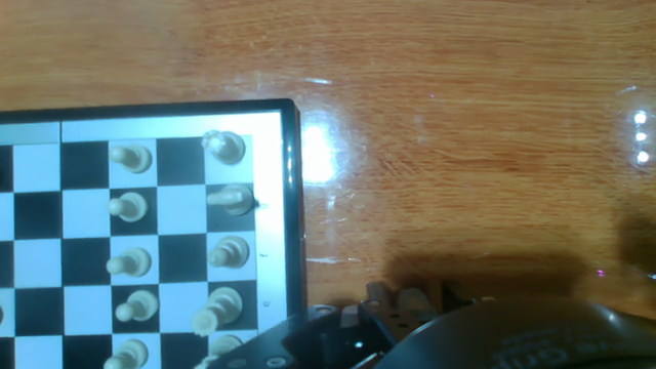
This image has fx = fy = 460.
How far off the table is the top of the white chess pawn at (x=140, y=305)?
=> Its top is 35 millimeters up.
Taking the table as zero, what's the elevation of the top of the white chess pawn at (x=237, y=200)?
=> Its top is 41 millimeters up.
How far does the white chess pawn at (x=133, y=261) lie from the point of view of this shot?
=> That's 213 millimeters.
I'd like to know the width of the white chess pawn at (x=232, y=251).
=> Just about 17 millimeters.
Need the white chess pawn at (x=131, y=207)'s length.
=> I'd put the white chess pawn at (x=131, y=207) at 18 millimeters.
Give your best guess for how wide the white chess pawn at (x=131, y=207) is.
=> I'd estimate 13 millimeters.
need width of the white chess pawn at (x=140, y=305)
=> Close to 17 millimeters.
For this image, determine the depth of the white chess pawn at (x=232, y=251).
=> The depth is 211 millimeters.
